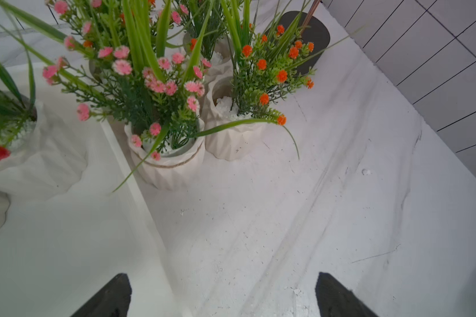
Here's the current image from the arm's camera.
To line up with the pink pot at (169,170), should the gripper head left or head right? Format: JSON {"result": "left"}
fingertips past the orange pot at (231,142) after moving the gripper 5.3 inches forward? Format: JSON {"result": false}
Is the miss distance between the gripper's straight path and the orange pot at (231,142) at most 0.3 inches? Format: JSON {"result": false}
